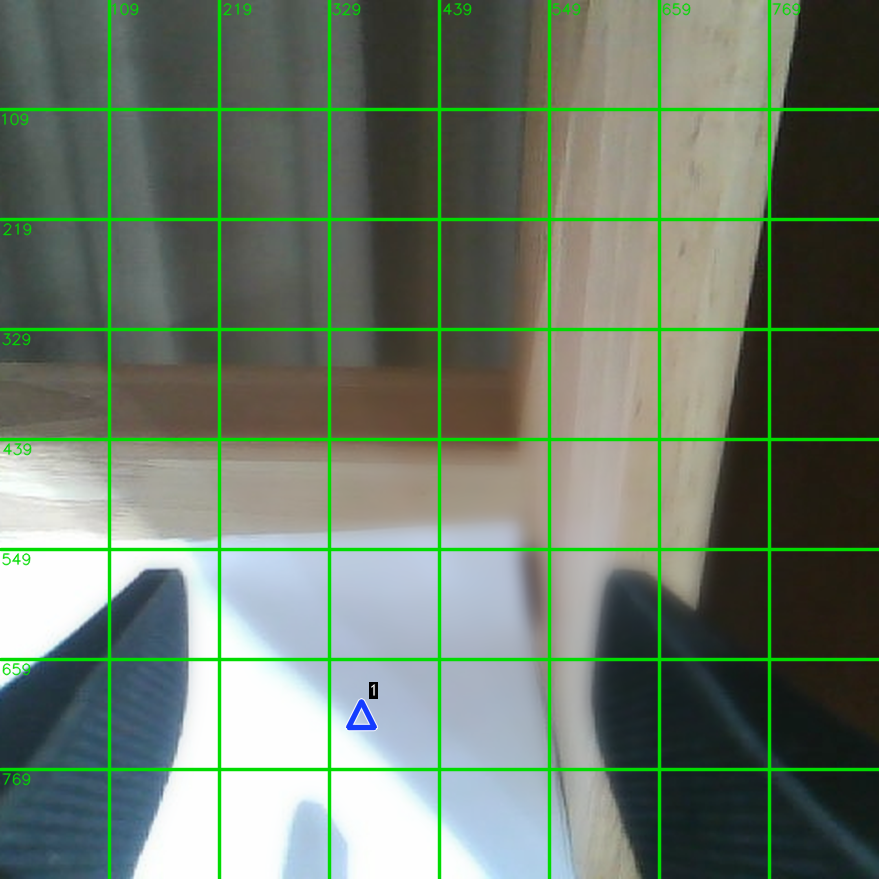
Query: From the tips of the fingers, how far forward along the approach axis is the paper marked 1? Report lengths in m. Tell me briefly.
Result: Something like 0.109 m.
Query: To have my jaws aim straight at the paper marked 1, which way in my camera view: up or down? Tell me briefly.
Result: Down, as the camera sees it.
